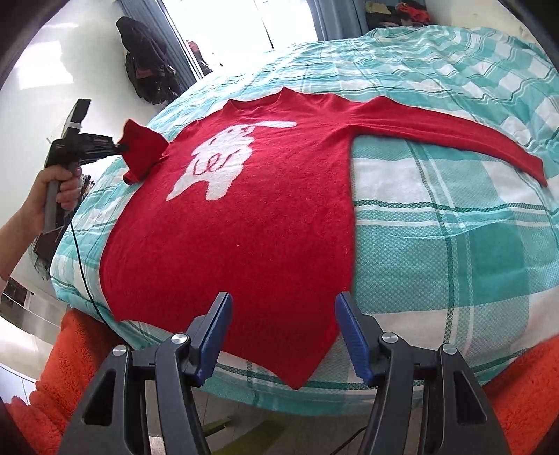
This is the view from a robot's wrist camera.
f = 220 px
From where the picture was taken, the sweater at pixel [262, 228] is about 18.8 cm away.
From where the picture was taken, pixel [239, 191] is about 22.1 cm away.
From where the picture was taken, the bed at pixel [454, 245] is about 13.5 cm away.
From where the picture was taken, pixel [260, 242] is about 18.2 cm away.
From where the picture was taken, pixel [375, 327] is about 8.1 cm away.
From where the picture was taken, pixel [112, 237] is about 26.8 cm away.
